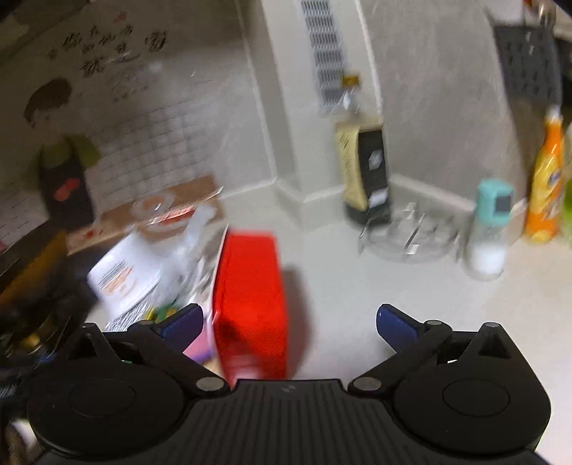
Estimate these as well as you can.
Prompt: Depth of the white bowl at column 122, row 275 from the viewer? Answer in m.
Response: 0.319 m.

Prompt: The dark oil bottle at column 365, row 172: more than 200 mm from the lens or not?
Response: Yes

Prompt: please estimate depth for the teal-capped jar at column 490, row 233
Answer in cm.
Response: I'd estimate 26.4 cm.

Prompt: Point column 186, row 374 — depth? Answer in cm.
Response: 6.0 cm.

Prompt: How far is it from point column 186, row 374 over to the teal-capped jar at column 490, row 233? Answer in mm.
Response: 347 mm or so.

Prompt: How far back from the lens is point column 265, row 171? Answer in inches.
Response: 25.7 in.

